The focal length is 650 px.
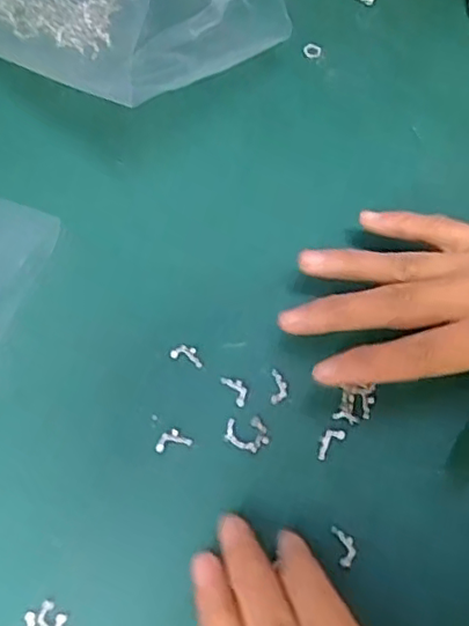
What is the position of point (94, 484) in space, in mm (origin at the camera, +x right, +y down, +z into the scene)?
(-54, 65, 270)

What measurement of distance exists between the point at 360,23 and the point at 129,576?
0.314 meters

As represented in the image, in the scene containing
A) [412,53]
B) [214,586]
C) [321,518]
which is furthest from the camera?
[412,53]

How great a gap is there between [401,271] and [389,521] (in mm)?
97

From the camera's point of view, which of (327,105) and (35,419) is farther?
(327,105)

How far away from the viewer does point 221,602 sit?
0.764 ft

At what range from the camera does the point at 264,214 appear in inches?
12.84

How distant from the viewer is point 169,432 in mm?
276

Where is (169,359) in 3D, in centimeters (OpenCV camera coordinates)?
(-2.7, 1.9, 28.8)

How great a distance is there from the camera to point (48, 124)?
342mm

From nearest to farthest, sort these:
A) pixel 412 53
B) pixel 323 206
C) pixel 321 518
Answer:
pixel 321 518, pixel 323 206, pixel 412 53

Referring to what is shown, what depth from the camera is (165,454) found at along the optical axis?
27.3 centimetres

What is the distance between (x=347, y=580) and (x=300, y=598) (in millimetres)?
42

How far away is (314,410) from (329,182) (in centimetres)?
12.4

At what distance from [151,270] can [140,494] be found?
0.097 m

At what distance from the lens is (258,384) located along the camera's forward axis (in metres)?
0.283

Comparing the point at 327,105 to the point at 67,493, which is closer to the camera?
the point at 67,493

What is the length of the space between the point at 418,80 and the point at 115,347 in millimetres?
227

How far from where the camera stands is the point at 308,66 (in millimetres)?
357

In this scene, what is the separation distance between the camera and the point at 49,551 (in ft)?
0.853

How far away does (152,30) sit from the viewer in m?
0.353

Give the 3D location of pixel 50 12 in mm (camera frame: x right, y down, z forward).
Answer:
(-107, -175, 365)

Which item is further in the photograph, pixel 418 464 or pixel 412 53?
pixel 412 53
